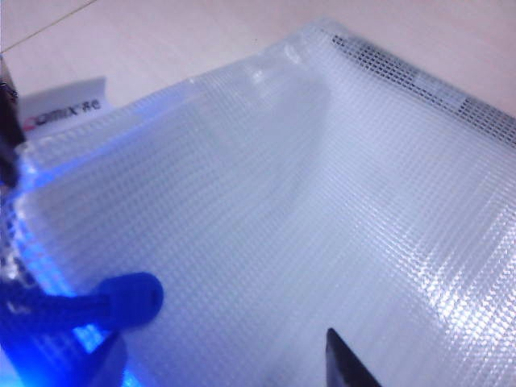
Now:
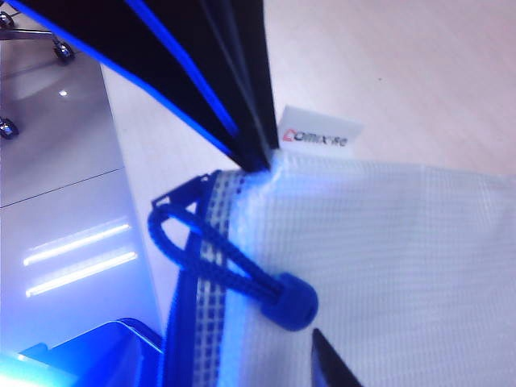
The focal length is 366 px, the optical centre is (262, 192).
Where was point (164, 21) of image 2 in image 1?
moved
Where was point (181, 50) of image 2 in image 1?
moved
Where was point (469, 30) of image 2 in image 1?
out of view
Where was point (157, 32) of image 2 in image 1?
moved
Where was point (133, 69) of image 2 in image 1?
moved
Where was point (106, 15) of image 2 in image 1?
out of view
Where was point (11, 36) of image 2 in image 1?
out of view
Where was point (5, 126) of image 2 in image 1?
out of view
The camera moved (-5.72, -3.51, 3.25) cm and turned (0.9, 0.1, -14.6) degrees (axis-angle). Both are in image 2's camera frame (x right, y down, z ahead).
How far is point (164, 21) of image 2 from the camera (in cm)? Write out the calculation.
Match in image 1: it moved, so can't triangulate
Depth by eye ≈ 8.1 cm
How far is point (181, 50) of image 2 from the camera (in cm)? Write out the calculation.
Match in image 1: it moved, so can't triangulate
Depth by eye ≈ 8.6 cm
